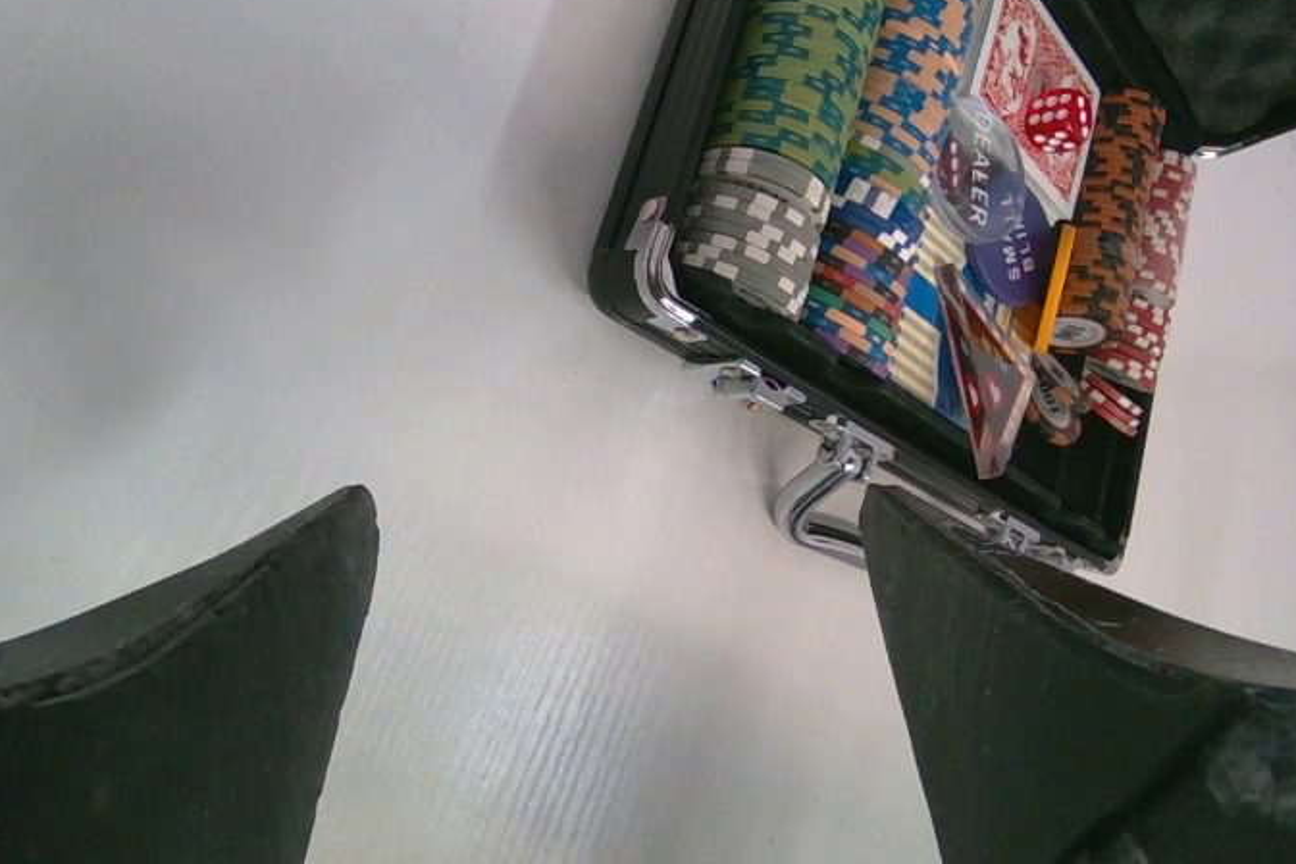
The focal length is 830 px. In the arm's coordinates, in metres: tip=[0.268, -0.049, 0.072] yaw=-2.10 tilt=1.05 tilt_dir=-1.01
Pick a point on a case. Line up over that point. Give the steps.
Case: at (1273, 31)
Where the gripper would land: (451, 477)
Gap right in the image ≈ 0.337 m
Gap up in the image ≈ 0.171 m
Image right, in the arm's axes = (cos(yaw), sin(yaw)) = (cos(-2.10), sin(-2.10)) = (-0.505, -0.863)
Image up, in the arm's axes = (-sin(yaw), cos(yaw)) = (0.863, -0.505)
Move = gap right × image right + gap up × image up = 0.337 × (-0.505, -0.863) + 0.171 × (0.863, -0.505) = (-0.023, -0.377) m
Target = tip + move = (0.268, -0.049) + (-0.023, -0.377) = (0.245, -0.426) m
Distance to move = √((-0.023)² + (-0.377)²) = 0.378 m
Lined up before moving (within 0.02 m)? 0.378 ≥ 0.02, so no
